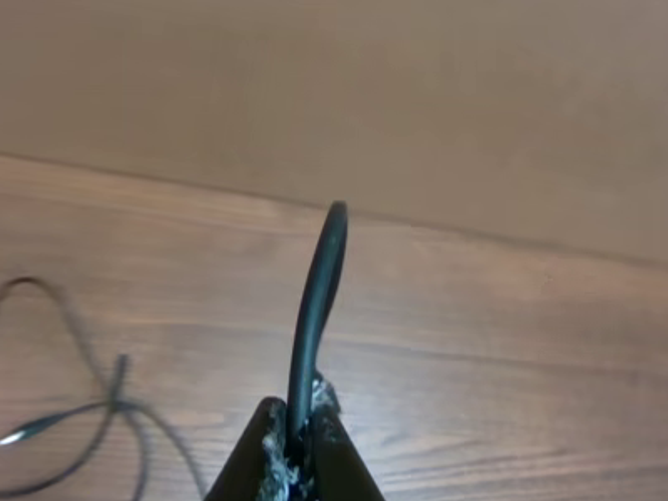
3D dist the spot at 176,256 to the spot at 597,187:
18.9 inches.
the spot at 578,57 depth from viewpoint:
18.5 inches.
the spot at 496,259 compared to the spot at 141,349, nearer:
The spot at 141,349.
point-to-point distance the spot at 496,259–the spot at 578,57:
12.1 inches.
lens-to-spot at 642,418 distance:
26.1 inches.
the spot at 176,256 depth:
23.8 inches.
